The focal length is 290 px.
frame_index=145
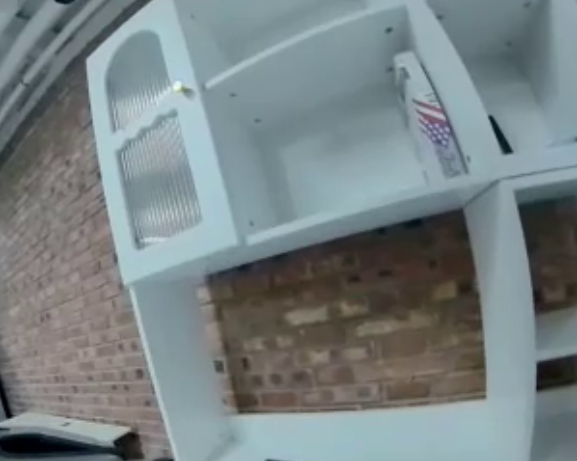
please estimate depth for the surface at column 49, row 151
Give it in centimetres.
120.4 cm
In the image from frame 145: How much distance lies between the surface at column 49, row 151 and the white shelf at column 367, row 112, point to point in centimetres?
143.6 cm
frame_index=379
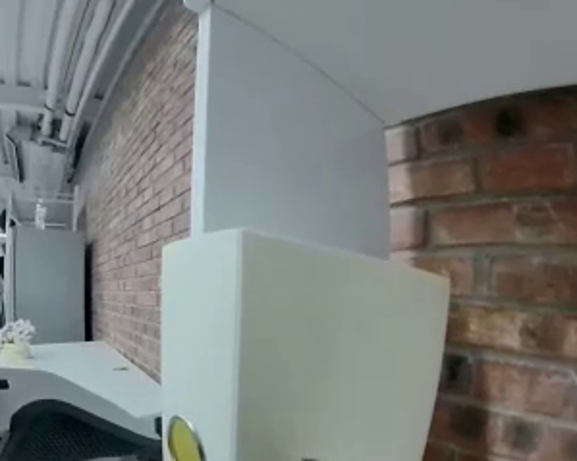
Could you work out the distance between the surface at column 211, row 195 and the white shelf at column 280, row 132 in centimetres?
8.1 cm
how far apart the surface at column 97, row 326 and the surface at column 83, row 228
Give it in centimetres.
103.0 cm
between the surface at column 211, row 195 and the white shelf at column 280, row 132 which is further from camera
the white shelf at column 280, row 132
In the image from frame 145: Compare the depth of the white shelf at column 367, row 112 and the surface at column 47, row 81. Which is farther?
the surface at column 47, row 81
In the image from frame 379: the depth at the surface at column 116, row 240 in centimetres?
135.9 cm
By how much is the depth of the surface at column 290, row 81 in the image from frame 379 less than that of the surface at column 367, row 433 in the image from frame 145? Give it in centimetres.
35.5 cm
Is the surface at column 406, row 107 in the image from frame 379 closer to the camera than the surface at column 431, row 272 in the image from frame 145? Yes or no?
yes
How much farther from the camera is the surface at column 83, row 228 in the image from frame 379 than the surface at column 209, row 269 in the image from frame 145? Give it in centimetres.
147.9 cm
